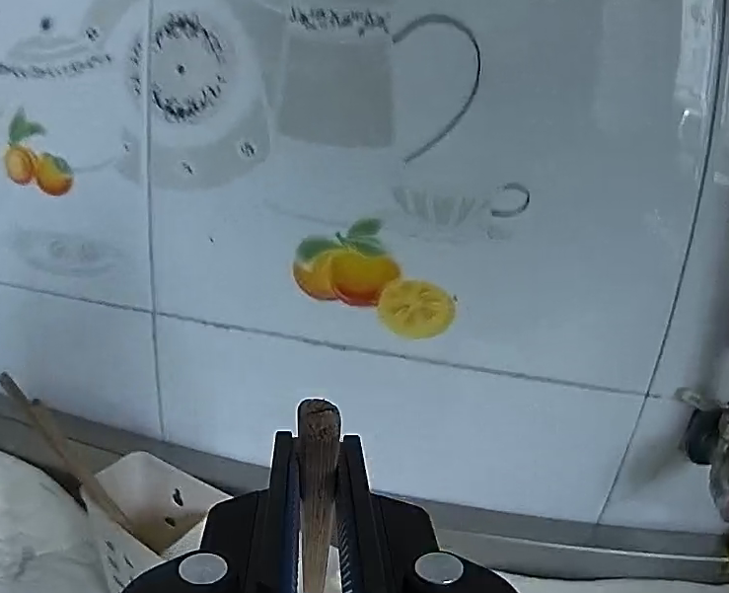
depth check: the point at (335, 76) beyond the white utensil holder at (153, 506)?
no
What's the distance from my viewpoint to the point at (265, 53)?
12.7 inches
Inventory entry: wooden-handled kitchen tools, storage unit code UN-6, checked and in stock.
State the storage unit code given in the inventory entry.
The storage unit code is UN-6.
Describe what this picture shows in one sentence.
A black gripper holds a wooden stick in front of a white tiled wall decorated with oranges and grey crockery, with a white perforated container at the lower left.
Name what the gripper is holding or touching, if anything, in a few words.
A wooden stick or handle
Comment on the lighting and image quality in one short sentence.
The light is dim and cool, and the image is somewhat soft with little fine detail.
